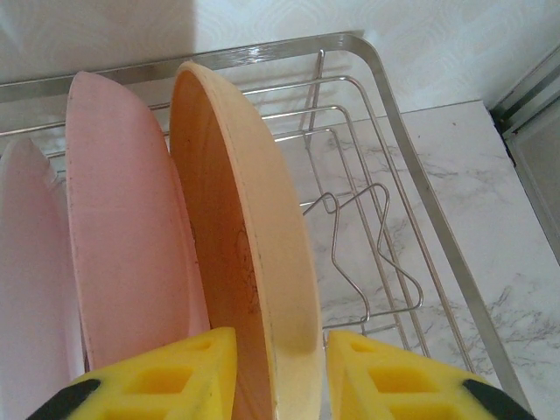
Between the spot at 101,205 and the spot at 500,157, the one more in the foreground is the spot at 101,205.
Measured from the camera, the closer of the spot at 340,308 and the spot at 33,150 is the spot at 33,150.
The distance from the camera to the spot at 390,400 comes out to 58 millimetres.
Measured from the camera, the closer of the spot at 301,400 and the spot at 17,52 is the spot at 301,400.
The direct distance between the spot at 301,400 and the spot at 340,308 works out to 196 millimetres.
